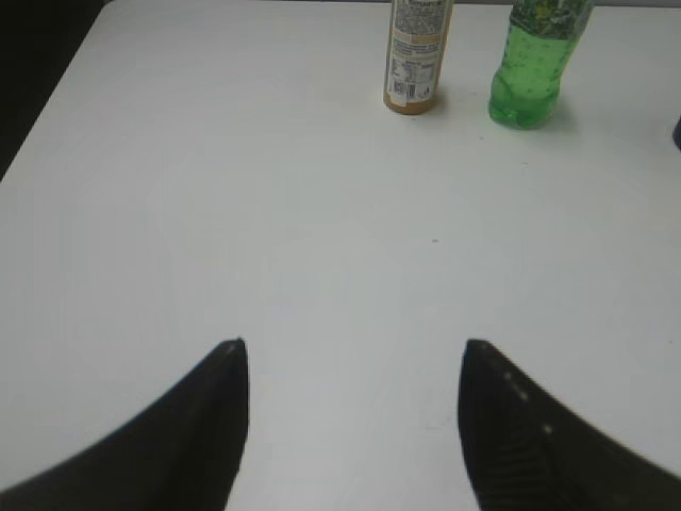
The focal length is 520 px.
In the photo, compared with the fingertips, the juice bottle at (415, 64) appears higher.
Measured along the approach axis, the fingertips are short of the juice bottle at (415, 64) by 15.6 in.
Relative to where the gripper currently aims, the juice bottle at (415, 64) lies 2.4 in right and 2.2 in up.
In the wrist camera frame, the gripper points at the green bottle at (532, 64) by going up.
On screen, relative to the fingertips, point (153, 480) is lower.
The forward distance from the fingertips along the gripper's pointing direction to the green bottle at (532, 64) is 14.7 in.
